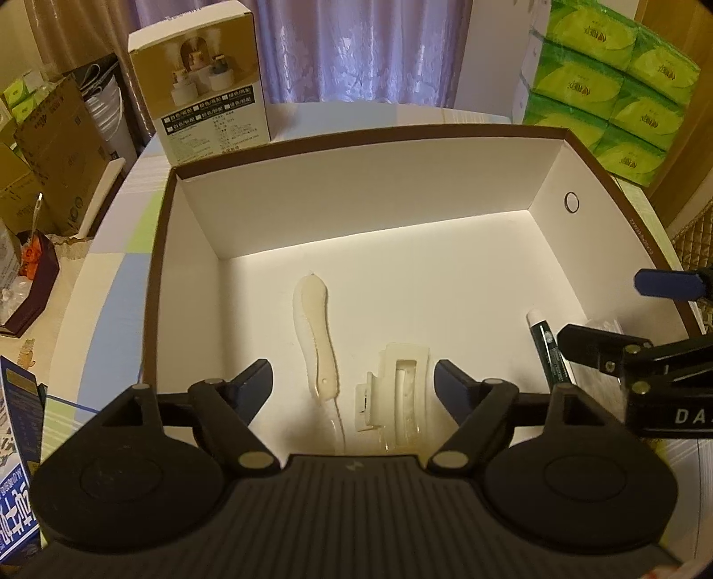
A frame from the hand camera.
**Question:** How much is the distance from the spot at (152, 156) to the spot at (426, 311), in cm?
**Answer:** 42.3 cm

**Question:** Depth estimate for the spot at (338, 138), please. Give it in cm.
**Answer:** 21.7 cm

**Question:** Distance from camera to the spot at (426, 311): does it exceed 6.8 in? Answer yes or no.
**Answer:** yes

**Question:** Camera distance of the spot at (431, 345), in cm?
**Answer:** 25.9 cm

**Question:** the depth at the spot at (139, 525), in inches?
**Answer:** 1.4 in

